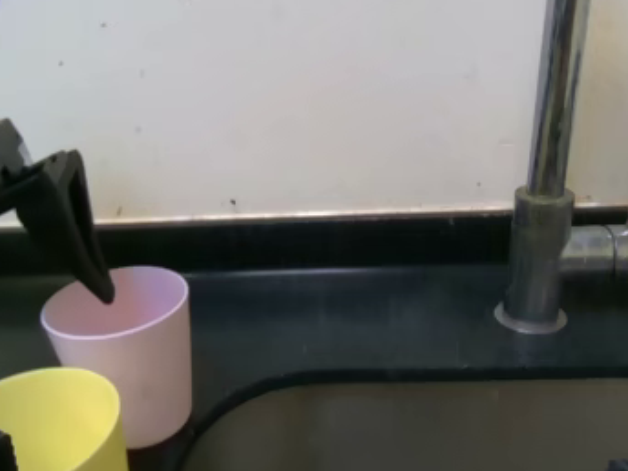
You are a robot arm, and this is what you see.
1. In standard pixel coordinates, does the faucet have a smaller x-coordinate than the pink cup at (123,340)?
no
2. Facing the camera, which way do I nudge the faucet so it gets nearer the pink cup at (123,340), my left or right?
right
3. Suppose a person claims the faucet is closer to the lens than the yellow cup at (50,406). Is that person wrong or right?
wrong
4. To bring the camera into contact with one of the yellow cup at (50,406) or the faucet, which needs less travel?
the yellow cup
